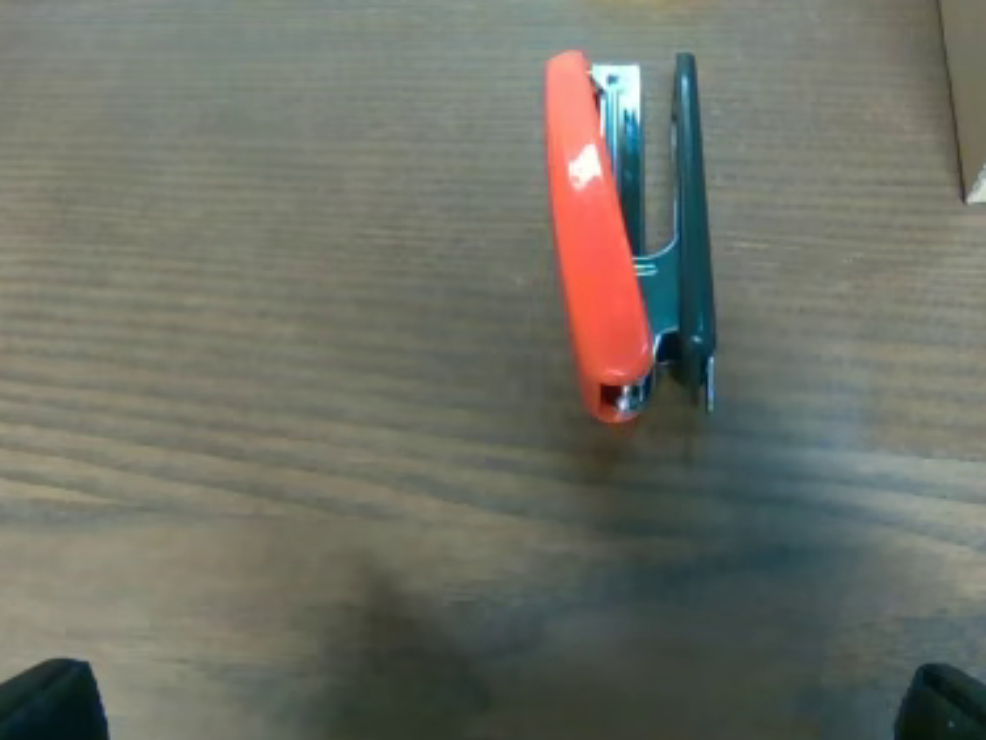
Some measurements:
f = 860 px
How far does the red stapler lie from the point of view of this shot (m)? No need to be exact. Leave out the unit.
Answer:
0.18
